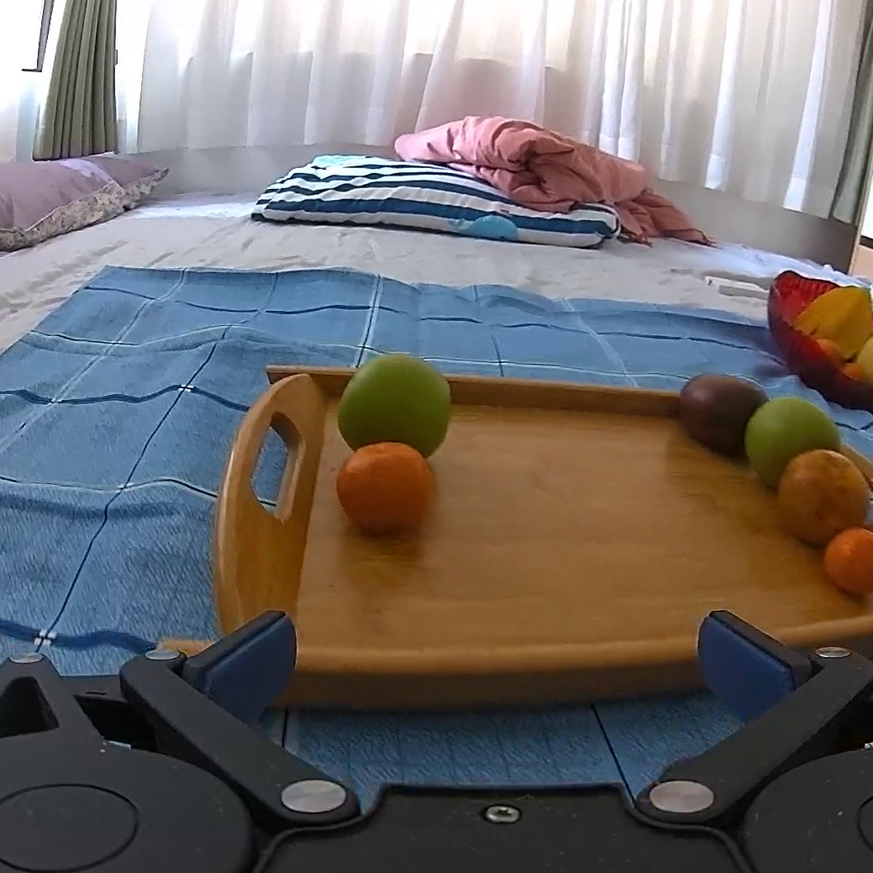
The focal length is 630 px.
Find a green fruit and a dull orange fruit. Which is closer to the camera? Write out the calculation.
Green fruit: at (394, 397), depth ≈ 30.7 cm
Dull orange fruit: at (385, 481), depth ≈ 26.6 cm
Comparison: 26.6 < 30.7
Closer: dull orange fruit
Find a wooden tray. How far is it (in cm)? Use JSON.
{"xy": [581, 538], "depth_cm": 30.1}
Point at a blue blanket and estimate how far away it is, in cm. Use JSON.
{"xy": [44, 512], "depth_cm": 25.8}
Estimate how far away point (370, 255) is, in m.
0.86
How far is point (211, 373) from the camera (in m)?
0.40
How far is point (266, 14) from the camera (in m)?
1.26
